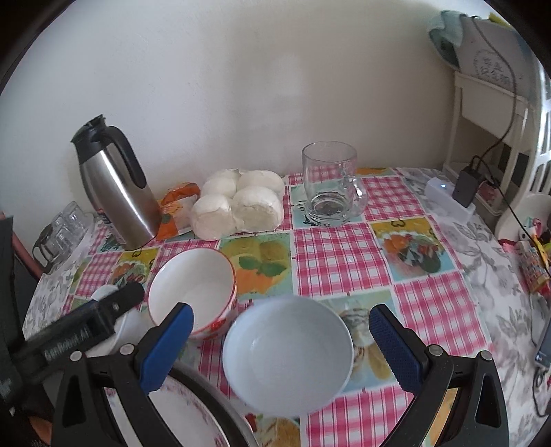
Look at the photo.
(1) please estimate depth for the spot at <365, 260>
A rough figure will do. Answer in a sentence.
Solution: The camera depth at the spot at <365, 260> is 11 inches.
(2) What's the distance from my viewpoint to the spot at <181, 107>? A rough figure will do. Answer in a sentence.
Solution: Judging by eye, the spot at <181, 107> is 14 inches from the camera.
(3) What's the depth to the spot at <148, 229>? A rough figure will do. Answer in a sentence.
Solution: The spot at <148, 229> has a depth from the camera of 15 inches.
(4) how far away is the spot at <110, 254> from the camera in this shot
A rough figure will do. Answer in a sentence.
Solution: The spot at <110, 254> sits 15 inches from the camera.
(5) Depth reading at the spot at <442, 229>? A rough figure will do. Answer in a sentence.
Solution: In this image, the depth of the spot at <442, 229> is roughly 11 inches.
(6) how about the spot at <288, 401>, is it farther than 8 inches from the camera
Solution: No
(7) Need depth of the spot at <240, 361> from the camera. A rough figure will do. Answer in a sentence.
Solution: In camera coordinates, the spot at <240, 361> has a depth of 7 inches.
